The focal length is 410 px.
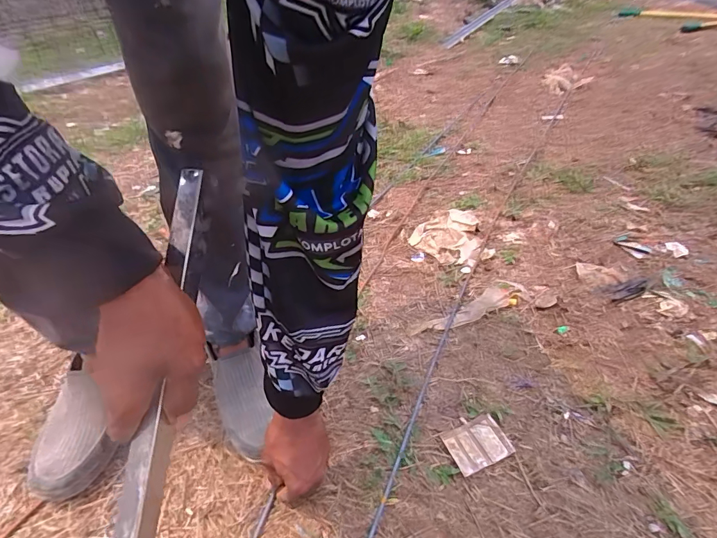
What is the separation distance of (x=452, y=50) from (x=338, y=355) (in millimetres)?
2407

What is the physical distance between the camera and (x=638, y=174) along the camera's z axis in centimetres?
125.5

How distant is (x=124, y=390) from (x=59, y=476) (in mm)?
356

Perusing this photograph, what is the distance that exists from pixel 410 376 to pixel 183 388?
429 millimetres

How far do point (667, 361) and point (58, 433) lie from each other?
0.885 metres

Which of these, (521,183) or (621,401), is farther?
(521,183)

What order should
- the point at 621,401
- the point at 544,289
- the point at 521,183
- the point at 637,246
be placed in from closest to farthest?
the point at 621,401
the point at 544,289
the point at 637,246
the point at 521,183

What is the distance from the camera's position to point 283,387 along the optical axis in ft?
1.275

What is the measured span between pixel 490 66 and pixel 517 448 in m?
1.849

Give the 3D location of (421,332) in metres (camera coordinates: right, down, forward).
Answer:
(0.110, 0.113, 0.713)

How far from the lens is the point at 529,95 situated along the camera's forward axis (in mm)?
1619

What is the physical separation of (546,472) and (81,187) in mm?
578

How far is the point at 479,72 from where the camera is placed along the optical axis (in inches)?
74.16

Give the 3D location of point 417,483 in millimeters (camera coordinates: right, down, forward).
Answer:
(76, 274, 511)

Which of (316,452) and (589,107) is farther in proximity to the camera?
(589,107)

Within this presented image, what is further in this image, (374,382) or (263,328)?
(374,382)

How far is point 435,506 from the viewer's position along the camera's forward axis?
489mm

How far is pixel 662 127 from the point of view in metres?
1.337

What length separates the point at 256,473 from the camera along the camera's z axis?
53.4 centimetres

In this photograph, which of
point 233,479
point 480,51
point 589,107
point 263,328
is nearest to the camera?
point 263,328

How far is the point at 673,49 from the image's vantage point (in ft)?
6.860

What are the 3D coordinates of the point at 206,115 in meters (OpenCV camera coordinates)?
(-0.138, -0.139, 0.378)

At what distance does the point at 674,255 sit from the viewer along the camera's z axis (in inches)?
34.25
